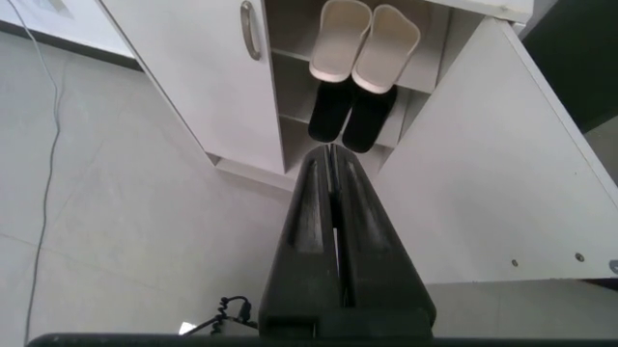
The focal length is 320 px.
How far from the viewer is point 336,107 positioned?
775 mm

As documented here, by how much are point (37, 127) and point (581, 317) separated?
2.047m

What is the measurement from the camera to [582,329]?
1.001m

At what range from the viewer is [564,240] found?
313 mm

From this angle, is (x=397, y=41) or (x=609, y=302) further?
(x=609, y=302)

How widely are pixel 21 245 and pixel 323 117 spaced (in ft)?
3.792

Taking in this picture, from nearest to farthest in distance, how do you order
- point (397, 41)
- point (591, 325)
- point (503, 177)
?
point (503, 177)
point (397, 41)
point (591, 325)

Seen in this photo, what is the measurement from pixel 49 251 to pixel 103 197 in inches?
9.99

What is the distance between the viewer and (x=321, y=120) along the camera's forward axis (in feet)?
2.547

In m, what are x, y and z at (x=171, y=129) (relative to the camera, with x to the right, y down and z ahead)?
(-0.510, -0.152, 1.188)

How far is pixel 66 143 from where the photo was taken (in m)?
1.191

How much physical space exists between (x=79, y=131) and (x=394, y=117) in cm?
116.7

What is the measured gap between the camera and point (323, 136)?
0.762 m

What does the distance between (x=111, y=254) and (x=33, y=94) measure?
0.751 meters

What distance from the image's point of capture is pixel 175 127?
3.882ft

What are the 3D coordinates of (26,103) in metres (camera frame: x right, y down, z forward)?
(-1.112, -0.263, 1.248)

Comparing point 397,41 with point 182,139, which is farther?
point 182,139

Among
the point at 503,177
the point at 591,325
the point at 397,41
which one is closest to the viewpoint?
the point at 503,177

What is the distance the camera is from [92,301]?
1037 millimetres

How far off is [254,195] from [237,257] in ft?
0.713

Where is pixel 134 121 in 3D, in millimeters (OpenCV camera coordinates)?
(-657, -184, 1202)

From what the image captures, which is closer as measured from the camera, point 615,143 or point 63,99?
point 615,143

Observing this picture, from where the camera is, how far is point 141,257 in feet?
3.489
